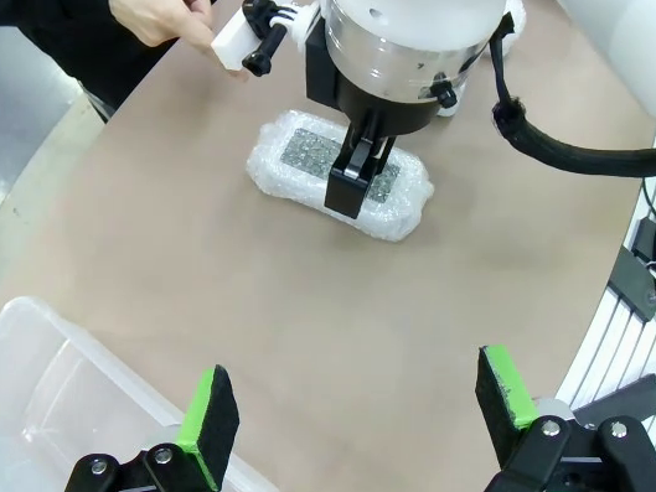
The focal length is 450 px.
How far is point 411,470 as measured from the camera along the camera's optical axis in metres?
0.389

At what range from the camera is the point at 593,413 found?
502 mm

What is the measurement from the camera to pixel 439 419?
399 mm

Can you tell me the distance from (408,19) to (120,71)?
569mm

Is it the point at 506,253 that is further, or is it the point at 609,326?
the point at 609,326

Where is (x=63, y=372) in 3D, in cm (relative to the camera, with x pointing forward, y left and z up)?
(42.8, 29.5, -14.2)

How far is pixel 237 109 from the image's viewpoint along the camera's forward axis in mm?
495

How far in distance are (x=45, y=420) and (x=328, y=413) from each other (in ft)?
1.075

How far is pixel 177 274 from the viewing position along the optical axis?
1.477 ft

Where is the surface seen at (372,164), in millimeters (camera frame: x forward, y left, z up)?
(301, -30, 56)

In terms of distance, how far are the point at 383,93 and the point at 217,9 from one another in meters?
0.433

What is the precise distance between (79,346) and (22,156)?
63.39 inches

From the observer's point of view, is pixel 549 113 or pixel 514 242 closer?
pixel 514 242

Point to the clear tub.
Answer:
[47, 398]

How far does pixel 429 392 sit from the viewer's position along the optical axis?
0.407 metres

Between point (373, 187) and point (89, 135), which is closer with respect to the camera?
point (373, 187)

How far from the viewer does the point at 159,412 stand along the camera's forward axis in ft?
1.066

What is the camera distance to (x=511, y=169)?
457 mm
